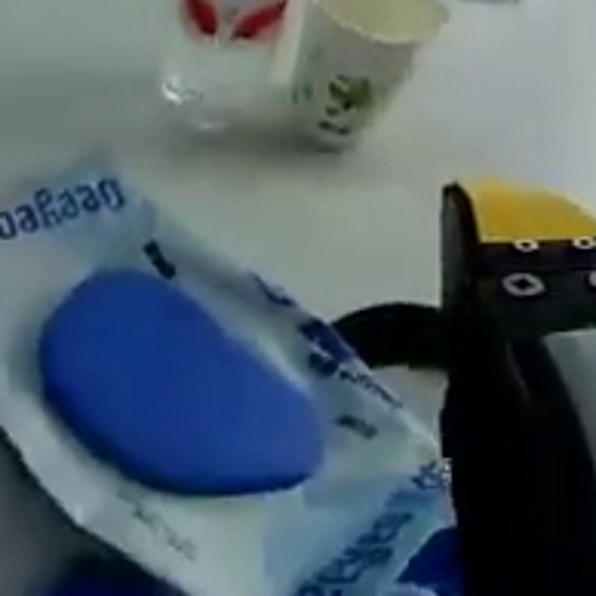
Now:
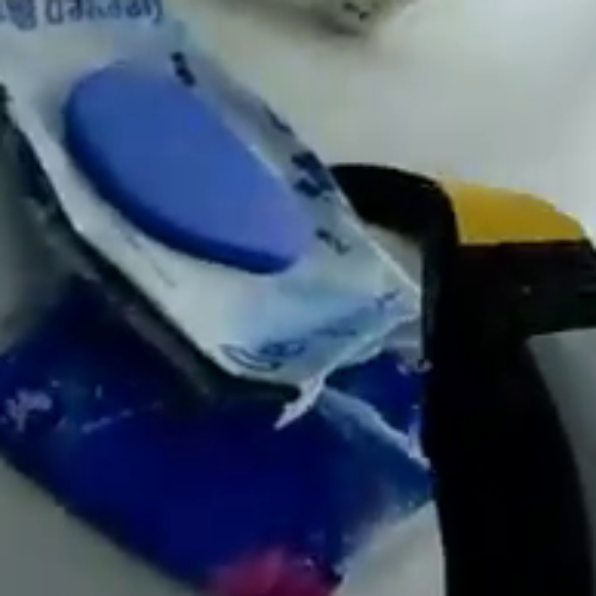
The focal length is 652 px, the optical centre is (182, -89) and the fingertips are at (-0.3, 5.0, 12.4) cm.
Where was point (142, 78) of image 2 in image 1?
[117, 287]
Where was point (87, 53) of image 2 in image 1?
[51, 271]
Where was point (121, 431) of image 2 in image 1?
out of view
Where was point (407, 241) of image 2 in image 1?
[430, 374]
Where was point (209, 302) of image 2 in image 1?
[234, 557]
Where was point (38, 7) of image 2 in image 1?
out of view
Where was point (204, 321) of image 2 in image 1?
[231, 584]
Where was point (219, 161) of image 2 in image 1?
[216, 368]
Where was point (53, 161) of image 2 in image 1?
[36, 438]
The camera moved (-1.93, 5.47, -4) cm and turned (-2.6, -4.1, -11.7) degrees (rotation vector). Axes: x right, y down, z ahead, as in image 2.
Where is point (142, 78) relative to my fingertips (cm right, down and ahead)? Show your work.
In image 1: (117, 287)
Lens distortion: too large to triangulate
Depth by eye: about 25.4 cm
Right of the camera: about -1.6 cm
Down from the camera: about 6.7 cm
From the fingertips = (right, down, depth) - fingertips = (-1.6, 6.7, 25.4) - (-0.3, 5.0, 12.4) = (-1.3, 1.7, 13.0) cm
Would the fingertips close on that exact spot? no
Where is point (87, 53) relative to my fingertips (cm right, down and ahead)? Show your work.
In image 1: (51, 271)
Lens distortion: too large to triangulate
Depth by eye: about 27.0 cm
Right of the camera = (x - centre x) * depth / focal length = (87 - 182) * 27.0 / 652 = -3.9 cm
Down from the camera = (y - centre y) * depth / focal length = (53 - (-89)) * 27.0 / 652 = 5.9 cm
From the fingertips = (right, down, depth) - fingertips = (-3.9, 5.9, 27.0) - (-0.3, 5.0, 12.4) = (-3.6, 0.9, 14.6) cm
Would the fingertips close on that exact spot? no
